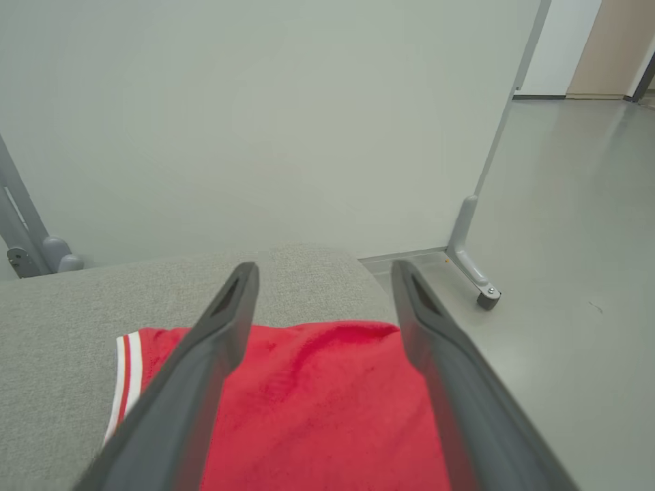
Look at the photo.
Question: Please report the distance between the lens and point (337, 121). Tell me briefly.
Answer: Somewhere near 631 mm.

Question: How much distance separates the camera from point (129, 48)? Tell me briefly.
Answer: I'd estimate 448 mm.

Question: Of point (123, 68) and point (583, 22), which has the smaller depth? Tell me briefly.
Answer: Should be point (123, 68).

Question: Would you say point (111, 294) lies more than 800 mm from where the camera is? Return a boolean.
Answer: False

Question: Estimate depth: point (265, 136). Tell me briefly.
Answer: Close to 599 mm.

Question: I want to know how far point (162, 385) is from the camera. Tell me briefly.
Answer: It's about 66 mm away.

